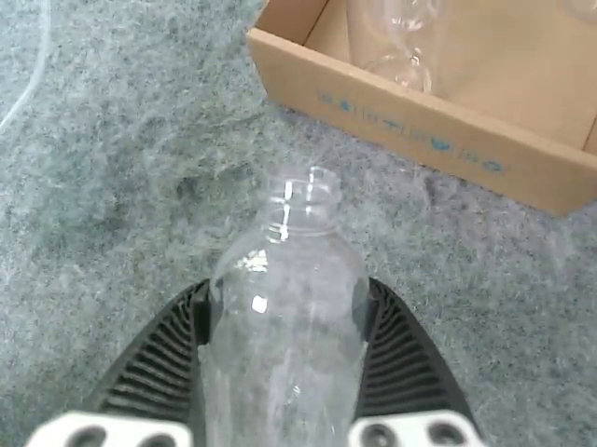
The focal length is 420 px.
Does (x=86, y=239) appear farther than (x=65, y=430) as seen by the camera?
Yes

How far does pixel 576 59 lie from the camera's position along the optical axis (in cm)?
22.7

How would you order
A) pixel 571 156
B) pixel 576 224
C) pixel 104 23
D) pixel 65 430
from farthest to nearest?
pixel 104 23, pixel 576 224, pixel 571 156, pixel 65 430

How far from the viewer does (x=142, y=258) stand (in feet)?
0.764

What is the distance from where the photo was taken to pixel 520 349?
0.197 metres

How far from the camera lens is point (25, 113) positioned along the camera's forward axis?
0.268 meters

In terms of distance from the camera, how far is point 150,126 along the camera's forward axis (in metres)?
0.252

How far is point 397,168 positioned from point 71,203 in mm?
190

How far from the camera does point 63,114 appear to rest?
10.35 inches

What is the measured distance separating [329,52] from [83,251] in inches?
7.28

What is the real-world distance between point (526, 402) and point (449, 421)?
0.467ft

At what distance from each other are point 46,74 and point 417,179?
0.244 m

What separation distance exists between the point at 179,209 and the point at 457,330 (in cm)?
15.9

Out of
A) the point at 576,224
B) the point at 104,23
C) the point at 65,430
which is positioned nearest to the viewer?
the point at 65,430

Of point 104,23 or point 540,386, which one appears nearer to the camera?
point 540,386

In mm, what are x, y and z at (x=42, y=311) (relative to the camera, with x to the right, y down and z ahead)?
(-149, 49, 237)

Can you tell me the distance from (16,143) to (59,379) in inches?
5.81

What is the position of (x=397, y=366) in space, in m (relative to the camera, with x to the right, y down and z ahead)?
(0.021, 0.032, 0.096)

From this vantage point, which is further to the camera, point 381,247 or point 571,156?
point 381,247

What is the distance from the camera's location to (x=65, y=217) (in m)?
0.248

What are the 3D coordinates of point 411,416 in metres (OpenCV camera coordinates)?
(0.019, 0.036, 0.079)

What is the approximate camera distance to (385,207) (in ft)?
0.727

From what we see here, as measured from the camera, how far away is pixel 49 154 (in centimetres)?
25.7
